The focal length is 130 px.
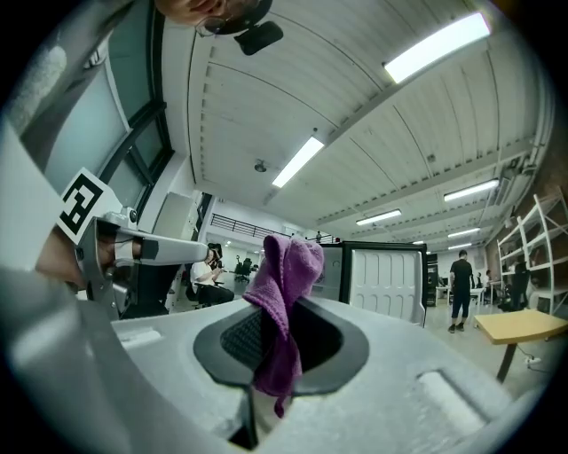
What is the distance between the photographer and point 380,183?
2210 mm

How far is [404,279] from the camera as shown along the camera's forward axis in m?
0.431

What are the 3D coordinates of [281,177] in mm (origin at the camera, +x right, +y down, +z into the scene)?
(-63, -807, 2081)

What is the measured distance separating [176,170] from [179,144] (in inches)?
16.60

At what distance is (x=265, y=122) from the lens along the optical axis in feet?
5.025

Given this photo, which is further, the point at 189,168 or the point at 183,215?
the point at 189,168

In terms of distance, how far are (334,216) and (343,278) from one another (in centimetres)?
350.2

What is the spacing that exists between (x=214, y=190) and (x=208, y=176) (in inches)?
14.84

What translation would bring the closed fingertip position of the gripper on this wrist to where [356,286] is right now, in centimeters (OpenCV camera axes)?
(29.7, 19.0, 38.2)

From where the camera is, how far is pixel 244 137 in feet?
5.890

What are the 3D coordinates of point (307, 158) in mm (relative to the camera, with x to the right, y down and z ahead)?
(285, -911, 1627)

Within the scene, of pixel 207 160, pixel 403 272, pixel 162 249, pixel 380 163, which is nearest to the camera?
pixel 162 249

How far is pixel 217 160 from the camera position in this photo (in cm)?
228.4

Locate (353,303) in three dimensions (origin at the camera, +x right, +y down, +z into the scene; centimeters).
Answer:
(27.6, 30.9, 46.8)

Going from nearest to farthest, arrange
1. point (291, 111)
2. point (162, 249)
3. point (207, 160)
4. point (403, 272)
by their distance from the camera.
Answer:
point (162, 249)
point (403, 272)
point (291, 111)
point (207, 160)

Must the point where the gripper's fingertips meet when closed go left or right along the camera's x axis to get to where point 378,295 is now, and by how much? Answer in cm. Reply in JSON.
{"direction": "right", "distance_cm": 38.5}

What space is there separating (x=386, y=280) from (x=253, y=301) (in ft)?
1.974

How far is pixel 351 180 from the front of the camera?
7.697 feet

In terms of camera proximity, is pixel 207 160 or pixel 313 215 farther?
pixel 313 215

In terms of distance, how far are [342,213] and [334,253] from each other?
3186 mm

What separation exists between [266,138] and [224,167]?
3.861ft

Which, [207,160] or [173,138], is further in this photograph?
[207,160]

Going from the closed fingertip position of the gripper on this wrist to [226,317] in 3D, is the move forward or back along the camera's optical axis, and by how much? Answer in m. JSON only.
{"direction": "back", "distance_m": 0.044}

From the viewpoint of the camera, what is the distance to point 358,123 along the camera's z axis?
1.184m

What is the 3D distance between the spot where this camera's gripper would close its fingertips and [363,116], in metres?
1.821

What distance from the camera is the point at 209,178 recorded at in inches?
113.27

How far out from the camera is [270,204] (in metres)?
3.683
